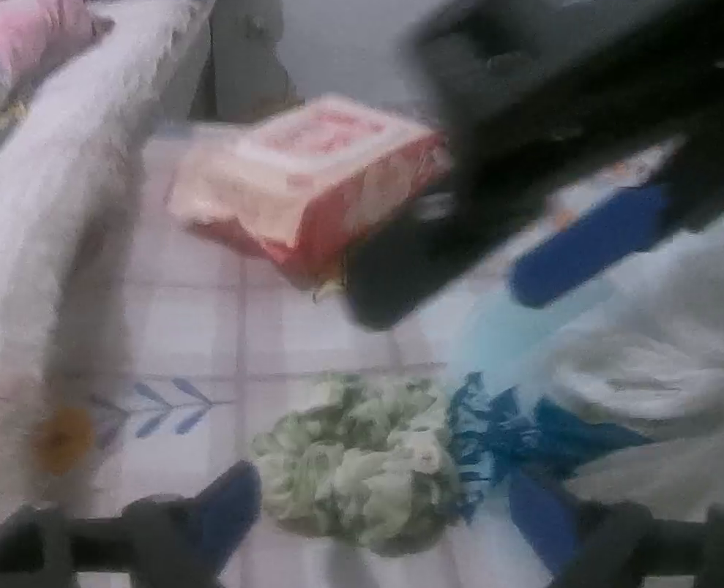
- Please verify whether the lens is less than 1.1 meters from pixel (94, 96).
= Yes.
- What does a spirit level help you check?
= Whether a surface is level
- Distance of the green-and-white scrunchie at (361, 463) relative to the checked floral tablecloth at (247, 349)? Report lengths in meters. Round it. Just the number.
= 0.11
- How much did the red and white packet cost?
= Can't tell from the photo.
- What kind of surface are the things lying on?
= They are on a pale cloth with a checked pattern and printed flowers and leaves.
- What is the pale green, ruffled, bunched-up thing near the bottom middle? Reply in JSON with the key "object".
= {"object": "scrunchie"}
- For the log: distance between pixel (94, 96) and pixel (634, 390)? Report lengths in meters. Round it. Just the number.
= 0.48
